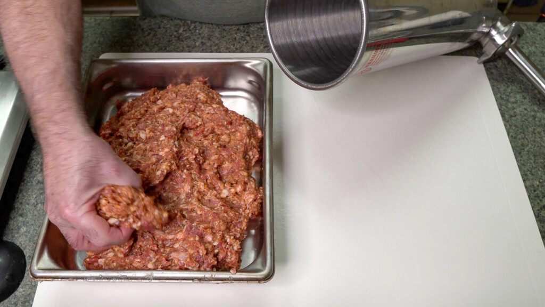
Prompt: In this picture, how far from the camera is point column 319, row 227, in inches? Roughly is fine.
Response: approximately 28 in

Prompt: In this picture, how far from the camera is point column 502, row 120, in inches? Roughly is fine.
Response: approximately 33 in

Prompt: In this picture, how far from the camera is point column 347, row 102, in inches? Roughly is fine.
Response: approximately 33 in

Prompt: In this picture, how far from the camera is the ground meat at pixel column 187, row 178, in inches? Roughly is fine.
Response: approximately 27 in

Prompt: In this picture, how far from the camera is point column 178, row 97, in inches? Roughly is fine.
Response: approximately 30 in

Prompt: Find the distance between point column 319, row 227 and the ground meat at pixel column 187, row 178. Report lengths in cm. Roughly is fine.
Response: approximately 18 cm

